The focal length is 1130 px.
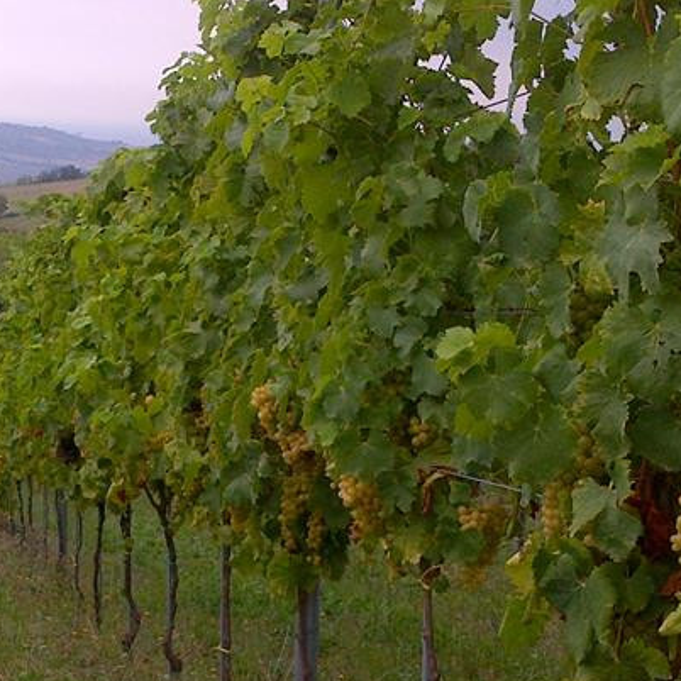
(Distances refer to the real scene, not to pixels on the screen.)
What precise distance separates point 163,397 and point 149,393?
100 cm

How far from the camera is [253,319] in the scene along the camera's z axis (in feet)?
15.8

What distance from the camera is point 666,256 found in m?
2.58

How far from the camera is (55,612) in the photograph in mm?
9565

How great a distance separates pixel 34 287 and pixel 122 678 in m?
3.59

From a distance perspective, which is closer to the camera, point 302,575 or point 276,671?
point 302,575

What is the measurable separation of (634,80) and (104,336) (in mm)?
4749

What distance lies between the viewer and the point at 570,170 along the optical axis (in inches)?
121

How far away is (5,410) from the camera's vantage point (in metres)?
10.3

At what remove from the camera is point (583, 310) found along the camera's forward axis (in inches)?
112

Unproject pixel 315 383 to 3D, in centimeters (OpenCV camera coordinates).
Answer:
(-8, 14, 372)

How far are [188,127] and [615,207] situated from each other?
364 centimetres

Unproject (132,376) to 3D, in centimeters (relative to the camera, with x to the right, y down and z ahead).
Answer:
(-125, 22, 675)

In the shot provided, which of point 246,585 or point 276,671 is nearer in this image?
point 276,671

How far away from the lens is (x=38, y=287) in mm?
9113

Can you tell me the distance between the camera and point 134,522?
1555cm

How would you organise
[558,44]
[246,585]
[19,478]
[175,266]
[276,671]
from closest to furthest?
1. [558,44]
2. [175,266]
3. [276,671]
4. [246,585]
5. [19,478]

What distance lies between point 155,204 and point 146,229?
0.22 m

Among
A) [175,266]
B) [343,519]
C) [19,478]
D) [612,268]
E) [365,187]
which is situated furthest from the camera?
[19,478]

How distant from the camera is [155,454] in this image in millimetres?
6487

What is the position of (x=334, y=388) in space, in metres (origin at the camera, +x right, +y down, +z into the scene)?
(-0.02, 0.16, 3.67)

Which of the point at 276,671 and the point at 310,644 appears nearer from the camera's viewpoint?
the point at 310,644

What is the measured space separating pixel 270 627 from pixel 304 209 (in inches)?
208
